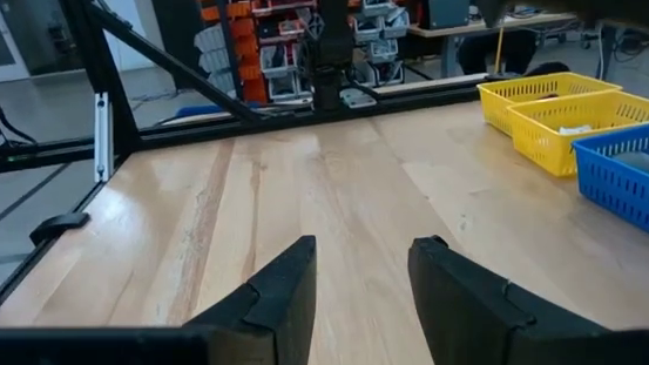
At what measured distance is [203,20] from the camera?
2479 millimetres

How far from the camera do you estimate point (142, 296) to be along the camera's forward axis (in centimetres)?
33.3

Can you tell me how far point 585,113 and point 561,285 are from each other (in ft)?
1.044

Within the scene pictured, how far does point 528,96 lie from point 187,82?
0.557 metres

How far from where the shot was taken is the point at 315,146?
0.597m

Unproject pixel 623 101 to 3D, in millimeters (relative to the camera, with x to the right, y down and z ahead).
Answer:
(384, -104, 479)

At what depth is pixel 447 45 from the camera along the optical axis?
93.12 inches

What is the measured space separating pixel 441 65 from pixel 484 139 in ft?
6.972

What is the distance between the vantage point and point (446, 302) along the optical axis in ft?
0.258

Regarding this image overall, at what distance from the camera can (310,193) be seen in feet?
1.534

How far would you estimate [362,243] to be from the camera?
0.366 metres

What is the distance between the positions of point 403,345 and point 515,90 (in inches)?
19.40

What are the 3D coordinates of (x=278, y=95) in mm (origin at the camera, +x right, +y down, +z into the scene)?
(-292, -553, 2413)

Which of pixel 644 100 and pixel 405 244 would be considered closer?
pixel 405 244

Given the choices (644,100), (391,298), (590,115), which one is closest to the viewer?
(391,298)

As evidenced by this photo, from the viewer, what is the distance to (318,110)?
687mm

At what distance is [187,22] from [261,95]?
146.6 cm

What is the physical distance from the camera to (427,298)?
0.292ft

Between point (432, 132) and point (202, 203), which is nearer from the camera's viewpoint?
point (202, 203)

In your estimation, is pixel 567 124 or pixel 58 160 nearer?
pixel 567 124

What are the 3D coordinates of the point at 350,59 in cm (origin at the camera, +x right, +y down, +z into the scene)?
(4.3, -20.6, 63.1)

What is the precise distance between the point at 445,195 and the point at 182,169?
15.16 inches

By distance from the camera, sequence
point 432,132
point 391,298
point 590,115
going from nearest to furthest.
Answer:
point 391,298
point 590,115
point 432,132
